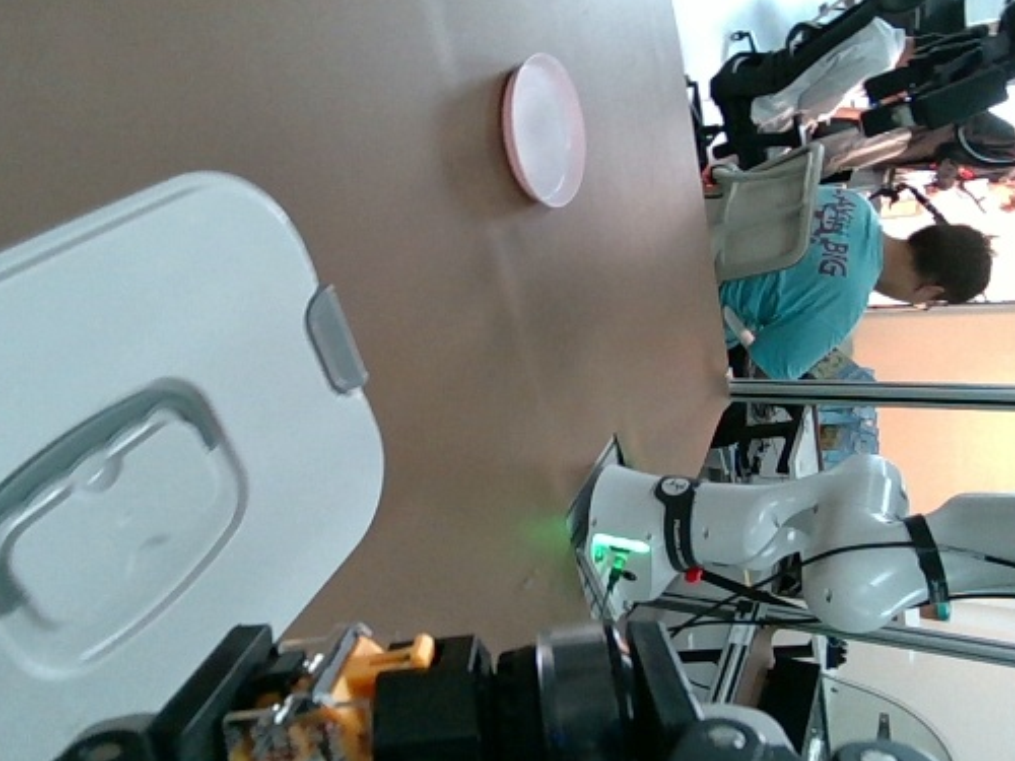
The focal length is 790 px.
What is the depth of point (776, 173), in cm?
222.2
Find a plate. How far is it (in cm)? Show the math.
Position in the image: (540, 100)
Edges: (534, 56), (552, 205)
Size in pixels = √((552 − 534)² + (205 − 56)²) = 150 px
Physical size ≈ 18.1 cm
Depth = focal length × physical size / size in pixels = 790 × 18.1 / 150 = 95.3 cm
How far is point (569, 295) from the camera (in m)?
1.058
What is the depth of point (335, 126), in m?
0.679
